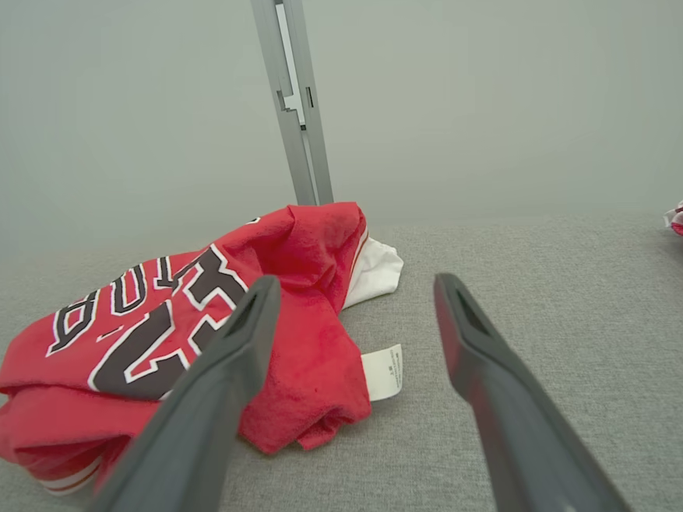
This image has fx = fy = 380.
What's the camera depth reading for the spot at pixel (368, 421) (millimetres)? Approx. 223 millimeters.
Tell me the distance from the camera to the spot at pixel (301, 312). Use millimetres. Approx. 259 millimeters.
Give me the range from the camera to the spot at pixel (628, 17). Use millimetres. Approx. 573 millimeters.
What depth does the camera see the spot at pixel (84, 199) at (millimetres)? Approx. 856 millimeters.
